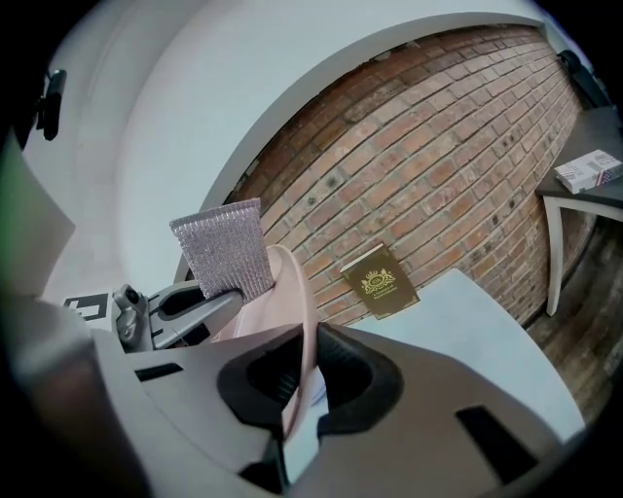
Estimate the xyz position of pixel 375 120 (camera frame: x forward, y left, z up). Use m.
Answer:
(0.330, -0.172, 0.369)

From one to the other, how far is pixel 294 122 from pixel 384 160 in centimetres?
30.5

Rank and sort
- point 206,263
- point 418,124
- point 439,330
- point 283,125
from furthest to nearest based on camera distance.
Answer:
1. point 283,125
2. point 418,124
3. point 439,330
4. point 206,263

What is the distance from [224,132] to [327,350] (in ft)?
1.650

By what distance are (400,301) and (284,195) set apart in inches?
19.49

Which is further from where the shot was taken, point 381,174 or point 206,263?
point 381,174

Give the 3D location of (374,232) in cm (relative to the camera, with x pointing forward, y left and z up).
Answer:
(42.5, -17.6, 4.6)

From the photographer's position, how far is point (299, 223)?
48.1 centimetres

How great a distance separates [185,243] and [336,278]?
1.472 feet

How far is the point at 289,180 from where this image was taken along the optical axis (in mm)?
448

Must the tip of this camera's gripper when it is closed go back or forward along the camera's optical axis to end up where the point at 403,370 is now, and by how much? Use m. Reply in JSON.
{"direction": "back", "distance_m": 0.060}

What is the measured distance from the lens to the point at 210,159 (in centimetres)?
33.3

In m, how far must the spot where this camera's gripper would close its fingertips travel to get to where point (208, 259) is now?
0.109

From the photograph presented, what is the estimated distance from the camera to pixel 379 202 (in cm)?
39.7

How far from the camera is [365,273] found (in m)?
0.407

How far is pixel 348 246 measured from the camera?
0.458m

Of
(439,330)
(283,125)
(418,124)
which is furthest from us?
(283,125)

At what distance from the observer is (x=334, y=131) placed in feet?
1.213

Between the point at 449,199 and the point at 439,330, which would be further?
the point at 449,199

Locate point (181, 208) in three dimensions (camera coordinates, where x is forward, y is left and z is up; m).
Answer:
(0.412, 0.476, 0.141)

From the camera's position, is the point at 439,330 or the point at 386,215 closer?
the point at 439,330

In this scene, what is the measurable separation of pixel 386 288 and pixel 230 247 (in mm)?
413

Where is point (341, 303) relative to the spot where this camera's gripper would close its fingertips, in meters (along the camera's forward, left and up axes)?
(0.418, -0.102, -0.153)

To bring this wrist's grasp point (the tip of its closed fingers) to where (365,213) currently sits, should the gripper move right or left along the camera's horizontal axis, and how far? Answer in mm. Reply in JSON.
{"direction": "right", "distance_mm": 154}

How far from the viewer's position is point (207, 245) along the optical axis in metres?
0.124

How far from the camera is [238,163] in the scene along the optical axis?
1.238ft

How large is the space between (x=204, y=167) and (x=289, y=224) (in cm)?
32.0
